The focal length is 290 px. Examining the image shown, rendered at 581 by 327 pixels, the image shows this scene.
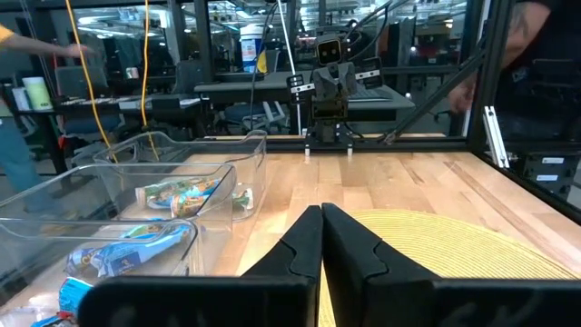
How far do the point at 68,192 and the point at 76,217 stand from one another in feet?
0.149

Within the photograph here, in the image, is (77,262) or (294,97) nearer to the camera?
(77,262)

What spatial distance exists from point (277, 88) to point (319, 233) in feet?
3.315

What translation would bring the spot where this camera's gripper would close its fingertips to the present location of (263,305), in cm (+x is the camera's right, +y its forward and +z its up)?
(-1.4, -7.4, 0.2)

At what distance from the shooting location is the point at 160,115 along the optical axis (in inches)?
78.38

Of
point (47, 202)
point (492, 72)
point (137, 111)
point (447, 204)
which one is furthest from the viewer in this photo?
point (137, 111)

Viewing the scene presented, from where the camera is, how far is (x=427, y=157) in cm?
70.6

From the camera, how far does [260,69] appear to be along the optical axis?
138.4 centimetres

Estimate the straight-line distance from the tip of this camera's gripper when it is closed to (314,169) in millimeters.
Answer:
555

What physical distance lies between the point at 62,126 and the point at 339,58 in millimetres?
3876

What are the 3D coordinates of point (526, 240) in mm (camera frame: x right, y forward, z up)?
(312, 389, -99)

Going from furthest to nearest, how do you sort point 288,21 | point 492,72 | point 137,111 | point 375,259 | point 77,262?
point 137,111
point 288,21
point 492,72
point 77,262
point 375,259

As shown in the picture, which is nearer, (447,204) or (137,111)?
(447,204)

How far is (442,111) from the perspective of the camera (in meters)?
0.760

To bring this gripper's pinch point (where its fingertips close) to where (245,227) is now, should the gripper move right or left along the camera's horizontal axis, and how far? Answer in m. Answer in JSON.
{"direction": "left", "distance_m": 0.082}

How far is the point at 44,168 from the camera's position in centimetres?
337.5

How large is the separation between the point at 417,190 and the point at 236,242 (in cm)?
34.1

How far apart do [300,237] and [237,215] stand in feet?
1.359

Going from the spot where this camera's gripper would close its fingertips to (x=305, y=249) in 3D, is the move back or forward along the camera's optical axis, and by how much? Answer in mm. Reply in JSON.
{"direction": "back", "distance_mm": 40}

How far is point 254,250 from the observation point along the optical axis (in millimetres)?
392

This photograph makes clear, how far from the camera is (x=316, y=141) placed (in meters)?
0.779

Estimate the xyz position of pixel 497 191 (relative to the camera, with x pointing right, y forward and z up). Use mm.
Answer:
(371, 527, -45)

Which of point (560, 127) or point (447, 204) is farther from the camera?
point (560, 127)

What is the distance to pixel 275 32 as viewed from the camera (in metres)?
1.313

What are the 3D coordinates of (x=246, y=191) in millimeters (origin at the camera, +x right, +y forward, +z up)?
(-77, 487, -41)

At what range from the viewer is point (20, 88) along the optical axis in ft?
6.996

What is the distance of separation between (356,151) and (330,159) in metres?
0.085
